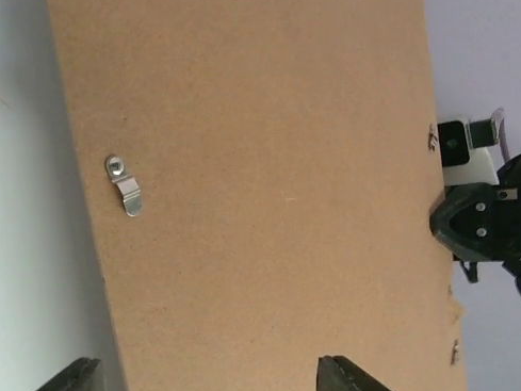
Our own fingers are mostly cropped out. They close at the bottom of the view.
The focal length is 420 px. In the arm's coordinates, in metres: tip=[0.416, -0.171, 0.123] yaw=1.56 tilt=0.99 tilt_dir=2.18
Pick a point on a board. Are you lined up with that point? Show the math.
Board: pixel (267, 189)
Going straight down, the gripper lands at: (3, 332)
Error right in the image ≈ 0.085 m
Error up in the image ≈ 0.059 m
Image right, in the arm's axes = (cos(yaw), sin(yaw)) = (cos(1.56), sin(1.56)) = (0.011, 1.000)
Image up, in the arm's axes = (-sin(yaw), cos(yaw)) = (-1.000, 0.011)
Move = error right · image right + error up · image up = 0.085 · (0.011, 1.000) + 0.059 · (-1.000, 0.011) = (-0.058, 0.086) m
New position = tip + move = (0.416, -0.171) + (-0.058, 0.086) = (0.358, -0.085) m
Distance to move = √((-0.058)² + 0.086²) = 0.104 m
Lined up (within 0.02 m)? 0.104 ≥ 0.02, so no
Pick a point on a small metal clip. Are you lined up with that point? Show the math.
Small metal clip: pixel (124, 183)
Going straight down, the gripper lands at: (3, 332)
Error right in the image ≈ 0.010 m
Error up in the image ≈ 0.052 m
Image right, in the arm's axes = (cos(yaw), sin(yaw)) = (cos(1.56), sin(1.56)) = (0.011, 1.000)
Image up, in the arm's axes = (-sin(yaw), cos(yaw)) = (-1.000, 0.011)
Move = error right · image right + error up · image up = 0.010 · (0.011, 1.000) + 0.052 · (-1.000, 0.011) = (-0.052, 0.011) m
New position = tip + move = (0.416, -0.171) + (-0.052, 0.011) = (0.364, -0.160) m
Distance to move = √((-0.052)² + 0.011²) = 0.053 m
Lined up (within 0.02 m)? 0.053 ≥ 0.02, so no
